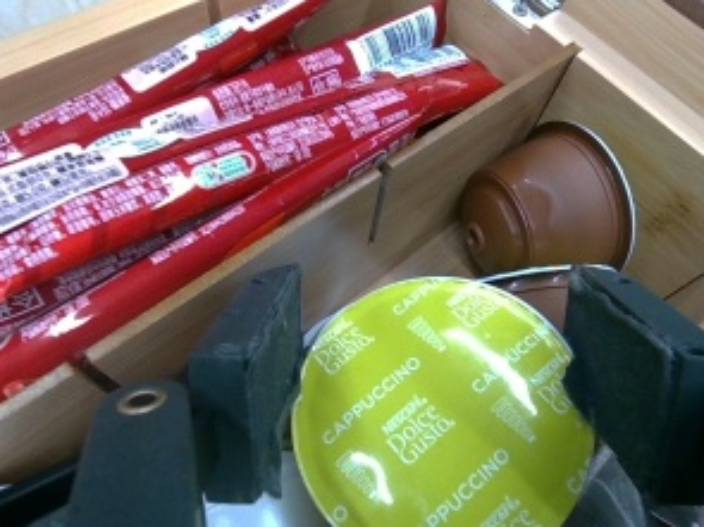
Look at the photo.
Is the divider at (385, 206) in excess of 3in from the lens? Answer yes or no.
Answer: yes
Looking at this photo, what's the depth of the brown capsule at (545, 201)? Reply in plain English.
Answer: That's 5.3in.
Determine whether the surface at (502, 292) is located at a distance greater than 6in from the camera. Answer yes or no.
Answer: no
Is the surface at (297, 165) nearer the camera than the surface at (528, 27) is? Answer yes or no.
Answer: yes
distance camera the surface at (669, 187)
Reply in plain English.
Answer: Around 5.3in.
